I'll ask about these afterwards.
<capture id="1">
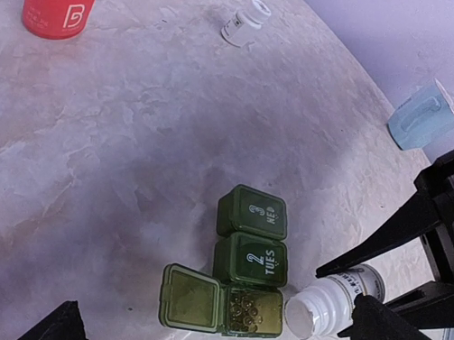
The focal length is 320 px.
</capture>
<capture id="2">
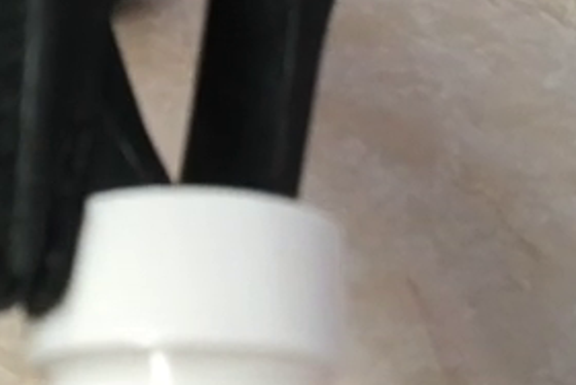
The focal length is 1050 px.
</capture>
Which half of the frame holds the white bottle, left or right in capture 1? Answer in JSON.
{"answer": "right"}
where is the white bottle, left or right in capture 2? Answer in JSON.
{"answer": "left"}
